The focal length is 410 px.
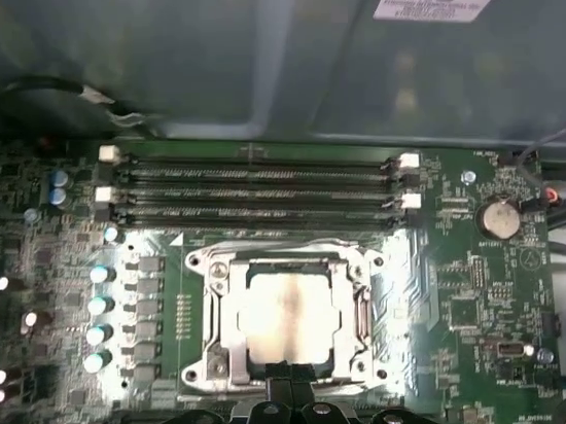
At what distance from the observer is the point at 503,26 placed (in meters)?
0.13

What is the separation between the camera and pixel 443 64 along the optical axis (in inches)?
5.89

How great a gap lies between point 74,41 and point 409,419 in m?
0.16

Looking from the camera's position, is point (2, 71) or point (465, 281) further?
point (465, 281)

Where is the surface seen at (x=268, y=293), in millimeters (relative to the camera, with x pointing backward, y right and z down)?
(-198, -7, 40)

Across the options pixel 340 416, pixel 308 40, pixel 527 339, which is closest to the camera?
pixel 340 416

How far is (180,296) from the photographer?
20.1 centimetres

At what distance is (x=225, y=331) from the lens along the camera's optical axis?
7.67 inches

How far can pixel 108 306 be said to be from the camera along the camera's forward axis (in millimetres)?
193

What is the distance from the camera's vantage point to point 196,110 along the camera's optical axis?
0.19 meters

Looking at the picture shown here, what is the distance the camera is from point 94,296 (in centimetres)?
19.6

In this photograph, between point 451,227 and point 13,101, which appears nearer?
point 13,101

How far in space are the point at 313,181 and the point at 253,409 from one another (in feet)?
0.43

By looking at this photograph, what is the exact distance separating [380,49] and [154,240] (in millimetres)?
136

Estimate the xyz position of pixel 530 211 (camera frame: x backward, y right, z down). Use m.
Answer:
(-0.228, 0.136, 0.000)

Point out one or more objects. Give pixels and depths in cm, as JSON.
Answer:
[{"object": "green motherboard", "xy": [471, 282], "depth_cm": 21.9}, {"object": "socket", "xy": [287, 318], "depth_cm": 19.7}]

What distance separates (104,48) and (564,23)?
0.15m

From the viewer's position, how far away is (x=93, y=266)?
0.654 feet
